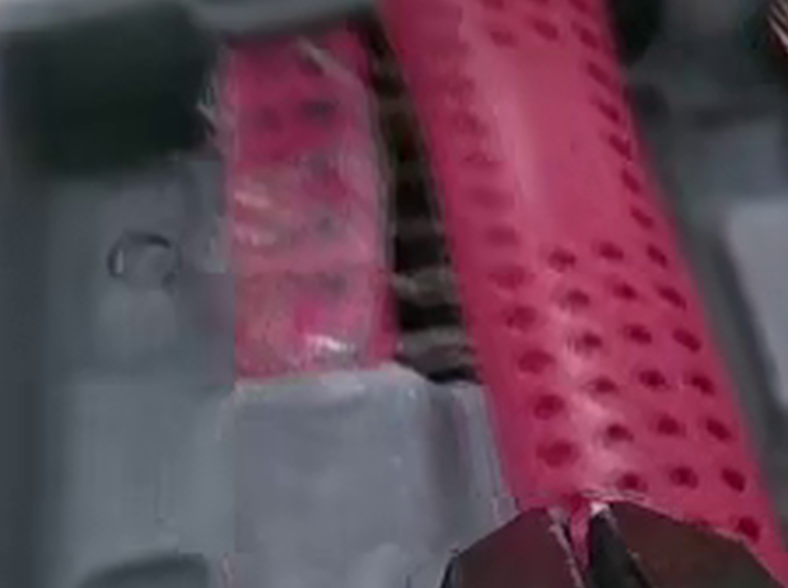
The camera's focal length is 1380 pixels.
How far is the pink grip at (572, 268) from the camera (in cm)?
13.2
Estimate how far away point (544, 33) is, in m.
0.140
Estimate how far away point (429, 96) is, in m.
0.139
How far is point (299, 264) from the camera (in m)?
0.137
